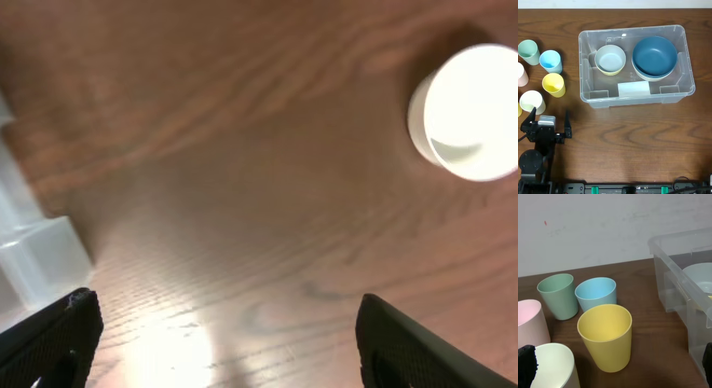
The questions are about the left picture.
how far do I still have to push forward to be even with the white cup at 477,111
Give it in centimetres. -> 29.8 centimetres
